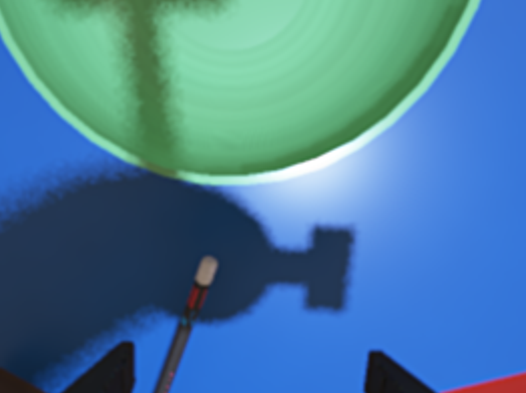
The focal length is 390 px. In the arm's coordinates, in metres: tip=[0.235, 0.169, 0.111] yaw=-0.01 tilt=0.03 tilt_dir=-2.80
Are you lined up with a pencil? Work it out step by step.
Pencil: pixel (177, 347)
Spot straight below the gripper: (248, 283)
Offset right in the picture ≈ -0.037 m
Offset up in the picture ≈ -0.036 m
Picture right, in the arm's axes = (cos(yaw), sin(yaw)) = (cos(-0.01), sin(-0.01)) = (1.000, -0.010)
Picture up, in the arm's axes = (-sin(yaw), cos(yaw)) = (0.010, 1.000)
Move = offset right × picture right + offset up × picture up = -0.037 × (1.000, -0.010) + (-0.036) × (0.010, 1.000) = (-0.037, -0.036) m
Target = tip + move = (0.235, 0.169) + (-0.037, -0.036) = (0.198, 0.133) m
Distance to move = √((-0.037)² + (-0.036)²) = 0.052 m
Lined up (within 0.02 m)? 0.052 ≥ 0.02, so no
